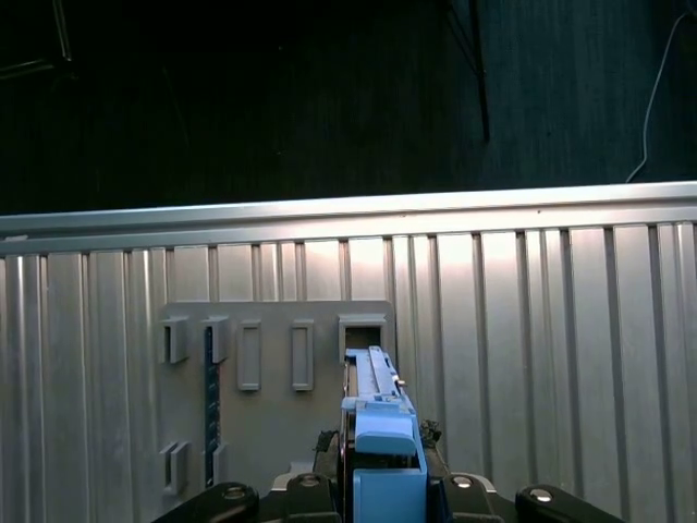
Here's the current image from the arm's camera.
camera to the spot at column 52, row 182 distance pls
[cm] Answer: About 121.6cm
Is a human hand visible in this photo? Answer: No, none is visible.
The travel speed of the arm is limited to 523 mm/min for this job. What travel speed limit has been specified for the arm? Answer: 523 mm/min
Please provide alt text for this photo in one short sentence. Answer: A blue gripper reaches over a grey slotted plate resting on a ribbed metal surface.
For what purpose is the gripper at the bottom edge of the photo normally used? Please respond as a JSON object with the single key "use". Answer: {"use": "grasping and holding objects"}
